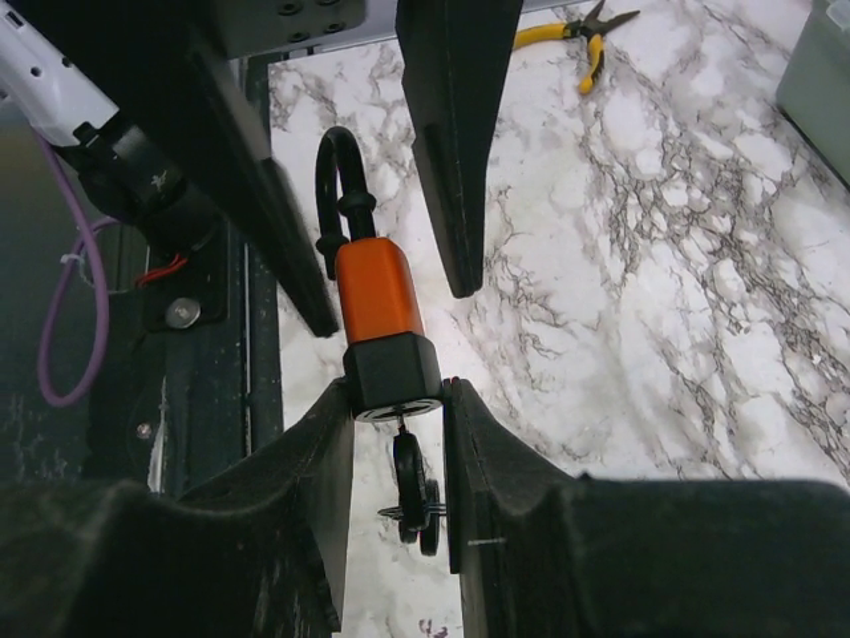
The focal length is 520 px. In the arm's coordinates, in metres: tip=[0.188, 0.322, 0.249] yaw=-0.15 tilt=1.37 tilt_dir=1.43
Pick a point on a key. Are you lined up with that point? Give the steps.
Key: pixel (412, 479)
Spot straight below the gripper: (408, 391)
Offset right in the picture ≈ 0.002 m
Offset up in the picture ≈ -0.027 m
Picture right, in the arm's axes = (cos(yaw), sin(yaw)) = (cos(-0.15), sin(-0.15)) = (0.989, -0.149)
Picture up, in the arm's axes = (-sin(yaw), cos(yaw)) = (0.149, 0.989)
Move = offset right × picture right + offset up × picture up = 0.002 × (0.989, -0.149) + (-0.027) × (0.149, 0.989) = (-0.002, -0.027) m
New position = tip + move = (0.188, 0.322) + (-0.002, -0.027) = (0.186, 0.295) m
Length of the move = √((-0.002)² + (-0.027)²) = 0.027 m
Lined up (within 0.02 m)? 0.027 ≥ 0.02, so no
